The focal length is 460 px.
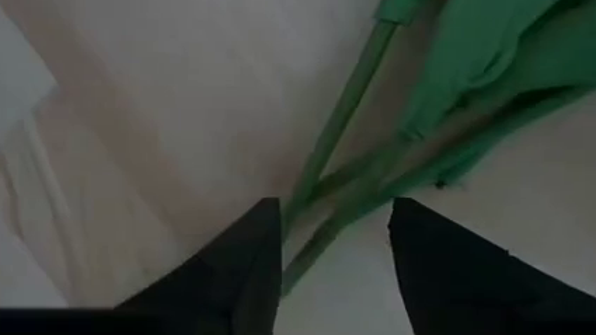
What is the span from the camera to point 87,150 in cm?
13.5

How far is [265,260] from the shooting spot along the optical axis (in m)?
0.079

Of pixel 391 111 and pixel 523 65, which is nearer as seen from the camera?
pixel 523 65

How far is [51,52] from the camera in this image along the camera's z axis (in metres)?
0.131

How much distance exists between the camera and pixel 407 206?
9.9 centimetres

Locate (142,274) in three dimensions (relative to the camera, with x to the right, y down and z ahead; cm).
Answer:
(-4.7, 3.2, 14.0)

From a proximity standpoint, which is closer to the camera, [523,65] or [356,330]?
[523,65]

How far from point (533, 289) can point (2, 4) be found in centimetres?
15.2

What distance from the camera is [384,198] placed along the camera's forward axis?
4.62 inches

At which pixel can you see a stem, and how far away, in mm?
[338, 213], 123 mm

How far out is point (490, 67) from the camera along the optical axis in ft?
0.313

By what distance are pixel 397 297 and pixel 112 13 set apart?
112mm

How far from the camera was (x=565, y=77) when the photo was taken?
9.4cm

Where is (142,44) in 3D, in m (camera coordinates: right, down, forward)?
(-0.044, -0.035, 0.125)

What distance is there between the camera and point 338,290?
0.422 feet

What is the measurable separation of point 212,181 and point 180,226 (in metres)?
0.017

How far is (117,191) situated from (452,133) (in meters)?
0.096
